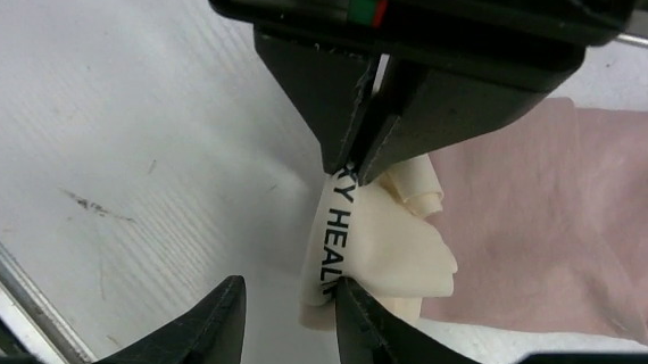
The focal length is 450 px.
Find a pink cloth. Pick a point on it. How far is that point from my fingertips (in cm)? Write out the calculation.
Where the fingertips would meet: pixel (282, 280), depth ≈ 14.9 cm
Pink cloth: pixel (547, 224), depth ≈ 18.9 cm
Forward = object depth - fingertip depth = 18.9 - 14.9 = 4.0 cm
Right of the fingertips ≈ 11.2 cm
Down from the fingertips ≈ -1.8 cm
Straight-line distance = √(forward² + right² + down²) = √(4.0² + 11.2² + (-1.8)²) = 12.0 cm
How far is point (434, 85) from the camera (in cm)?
7.9
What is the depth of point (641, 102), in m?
0.186
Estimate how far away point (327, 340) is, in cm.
18.8
